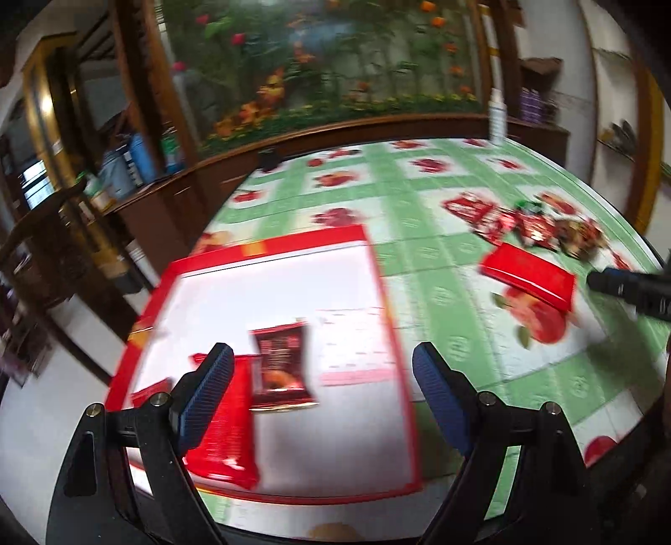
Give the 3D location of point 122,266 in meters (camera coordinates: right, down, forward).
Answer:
(-1.632, -0.070, 1.644)

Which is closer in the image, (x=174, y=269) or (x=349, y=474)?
(x=349, y=474)

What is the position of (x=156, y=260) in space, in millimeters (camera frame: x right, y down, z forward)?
(-1154, -101, 1533)

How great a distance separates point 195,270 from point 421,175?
42.3 centimetres

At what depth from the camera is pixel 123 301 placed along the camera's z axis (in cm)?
56.2

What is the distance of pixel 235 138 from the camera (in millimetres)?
1247

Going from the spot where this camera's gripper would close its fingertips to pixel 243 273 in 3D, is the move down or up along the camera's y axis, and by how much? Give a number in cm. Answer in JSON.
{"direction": "up", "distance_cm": 3.7}

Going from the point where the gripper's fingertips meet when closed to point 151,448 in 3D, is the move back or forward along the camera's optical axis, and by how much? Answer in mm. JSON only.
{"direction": "back", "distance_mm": 85}

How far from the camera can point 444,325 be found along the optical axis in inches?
7.89

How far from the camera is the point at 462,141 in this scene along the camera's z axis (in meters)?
0.60

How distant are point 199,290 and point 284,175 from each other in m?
0.40

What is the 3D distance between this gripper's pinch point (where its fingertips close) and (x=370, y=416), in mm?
73

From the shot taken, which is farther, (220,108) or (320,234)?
(220,108)

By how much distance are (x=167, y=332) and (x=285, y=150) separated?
1.25 metres

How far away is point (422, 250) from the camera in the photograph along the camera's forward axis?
27.9 centimetres

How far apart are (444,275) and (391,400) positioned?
5.58 inches

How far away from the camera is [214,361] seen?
0.09 metres

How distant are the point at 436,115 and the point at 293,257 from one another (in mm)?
1334

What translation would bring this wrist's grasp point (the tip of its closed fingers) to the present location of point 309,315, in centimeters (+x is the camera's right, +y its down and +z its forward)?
(-1.2, 0.2, 10.5)

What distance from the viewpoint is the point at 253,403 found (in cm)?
16.9

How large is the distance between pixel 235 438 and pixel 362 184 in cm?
43.7

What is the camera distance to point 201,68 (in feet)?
3.18

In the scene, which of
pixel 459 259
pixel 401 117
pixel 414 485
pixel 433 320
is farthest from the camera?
pixel 401 117

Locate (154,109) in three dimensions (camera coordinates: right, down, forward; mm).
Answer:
(-1058, -1038, 1113)

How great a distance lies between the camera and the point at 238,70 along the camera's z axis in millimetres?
1006

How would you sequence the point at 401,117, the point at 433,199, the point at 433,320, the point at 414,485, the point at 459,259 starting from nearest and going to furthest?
the point at 414,485 < the point at 433,320 < the point at 459,259 < the point at 433,199 < the point at 401,117

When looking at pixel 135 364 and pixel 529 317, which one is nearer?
pixel 529 317
